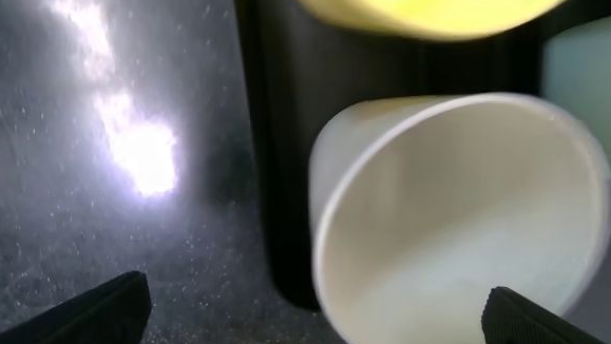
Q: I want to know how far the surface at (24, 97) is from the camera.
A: The surface at (24, 97) sits 13.0 centimeters from the camera.
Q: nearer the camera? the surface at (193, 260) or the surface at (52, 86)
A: Out of the surface at (193, 260) and the surface at (52, 86), closest to the camera is the surface at (52, 86).
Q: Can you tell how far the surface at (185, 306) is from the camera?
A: Measured from the camera, the surface at (185, 306) is 16.7 centimeters away.
